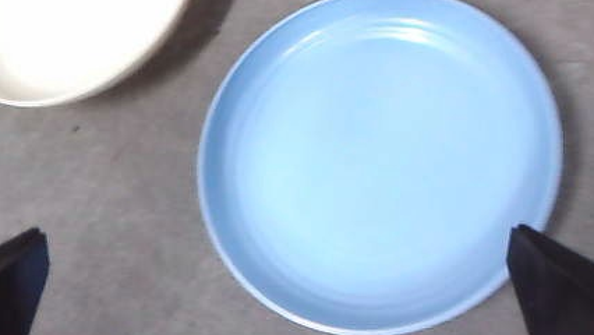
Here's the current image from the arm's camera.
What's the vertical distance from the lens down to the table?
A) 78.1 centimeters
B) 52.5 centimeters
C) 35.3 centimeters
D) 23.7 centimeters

C

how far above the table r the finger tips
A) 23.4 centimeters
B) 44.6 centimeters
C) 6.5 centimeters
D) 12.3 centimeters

A

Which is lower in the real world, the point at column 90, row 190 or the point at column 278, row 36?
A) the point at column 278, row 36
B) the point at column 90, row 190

B

